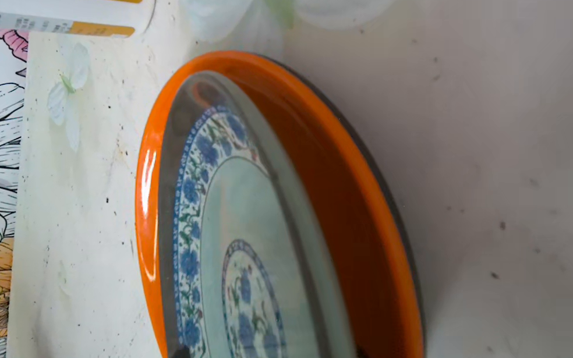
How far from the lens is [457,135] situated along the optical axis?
0.103 metres

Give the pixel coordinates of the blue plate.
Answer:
[250, 261]

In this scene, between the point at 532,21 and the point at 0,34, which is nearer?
the point at 532,21

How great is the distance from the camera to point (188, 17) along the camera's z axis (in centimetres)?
17.6

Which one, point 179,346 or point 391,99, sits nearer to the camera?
point 391,99

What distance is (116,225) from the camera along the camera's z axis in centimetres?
27.1

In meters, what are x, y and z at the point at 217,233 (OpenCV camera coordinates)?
(-0.023, 0.016, 0.129)

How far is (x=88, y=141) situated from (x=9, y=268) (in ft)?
1.417

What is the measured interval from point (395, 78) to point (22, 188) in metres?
0.501

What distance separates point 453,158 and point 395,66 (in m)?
0.028

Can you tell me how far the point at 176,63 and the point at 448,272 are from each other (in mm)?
148

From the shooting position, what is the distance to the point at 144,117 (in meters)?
0.220

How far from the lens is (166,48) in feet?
0.633

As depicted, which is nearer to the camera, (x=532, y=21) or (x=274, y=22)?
(x=532, y=21)

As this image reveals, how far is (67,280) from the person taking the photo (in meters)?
0.373

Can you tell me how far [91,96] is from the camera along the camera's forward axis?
10.70 inches

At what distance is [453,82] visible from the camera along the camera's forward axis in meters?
0.101

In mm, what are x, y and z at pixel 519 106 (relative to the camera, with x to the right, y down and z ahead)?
(53, -16, 92)
